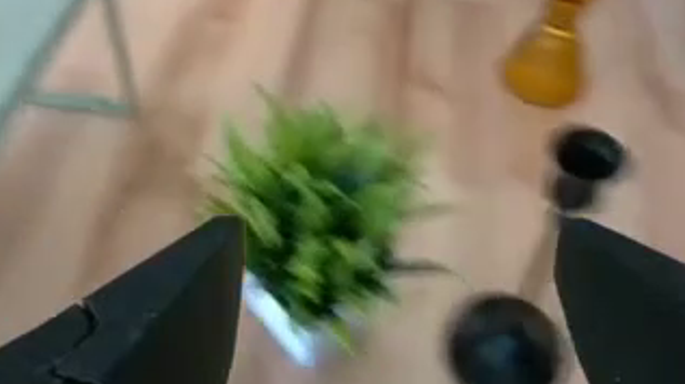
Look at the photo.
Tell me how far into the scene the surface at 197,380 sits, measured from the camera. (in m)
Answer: 0.086 m.
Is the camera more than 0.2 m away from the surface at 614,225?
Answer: Yes.
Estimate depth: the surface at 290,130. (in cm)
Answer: 30.8 cm.
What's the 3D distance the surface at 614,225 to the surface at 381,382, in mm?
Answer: 196 mm.
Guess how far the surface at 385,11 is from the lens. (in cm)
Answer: 60.3 cm.
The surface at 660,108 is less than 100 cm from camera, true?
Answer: Yes.
